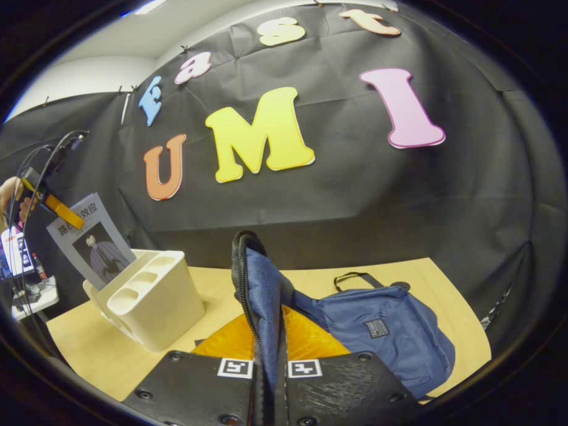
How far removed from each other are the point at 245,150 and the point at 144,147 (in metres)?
0.635

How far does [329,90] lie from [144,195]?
3.160 feet

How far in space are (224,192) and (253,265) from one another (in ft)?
1.912

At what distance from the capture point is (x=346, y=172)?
0.527 metres

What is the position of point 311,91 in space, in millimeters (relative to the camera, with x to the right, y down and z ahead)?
(90, -428, 517)

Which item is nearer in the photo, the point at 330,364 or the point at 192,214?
the point at 330,364

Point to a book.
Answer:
(90, 241)

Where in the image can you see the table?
[93, 345]

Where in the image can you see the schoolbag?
(383, 327)

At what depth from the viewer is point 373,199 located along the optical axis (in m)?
0.515

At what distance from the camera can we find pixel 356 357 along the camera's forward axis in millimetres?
60

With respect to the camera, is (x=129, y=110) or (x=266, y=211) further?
(x=129, y=110)

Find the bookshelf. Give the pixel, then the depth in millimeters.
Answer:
(152,296), 277 millimeters

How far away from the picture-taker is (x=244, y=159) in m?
0.631

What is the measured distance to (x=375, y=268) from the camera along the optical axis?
0.554 meters

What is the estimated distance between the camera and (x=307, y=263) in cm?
63.1

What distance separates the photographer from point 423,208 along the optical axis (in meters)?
0.477

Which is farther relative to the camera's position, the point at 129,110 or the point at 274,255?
the point at 129,110

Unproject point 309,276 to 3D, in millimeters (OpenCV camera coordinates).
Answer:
(81, 217, 591)

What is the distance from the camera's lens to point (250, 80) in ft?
1.886

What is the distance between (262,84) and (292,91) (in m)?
0.121
